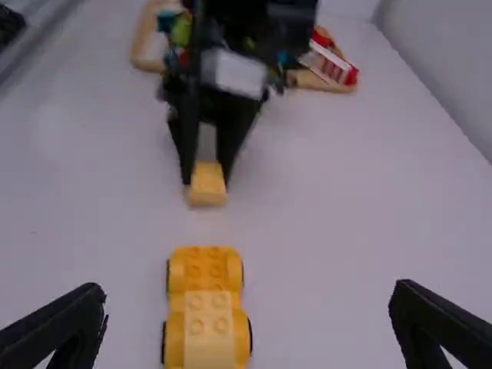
A helper must lay a rope straight from the camera to one object. Which requires the shortest rope, the orange-yellow wheeled block assembly or the yellow block at (207, 188)?

The orange-yellow wheeled block assembly

Is the claim 'the orange-yellow wheeled block assembly is nearer the camera than the yellow block at (207, 188)' true?

Yes

If the photo were rotated 90 degrees clockwise, which would be further left: the orange-yellow wheeled block assembly or the yellow block at (207, 188)?

The orange-yellow wheeled block assembly

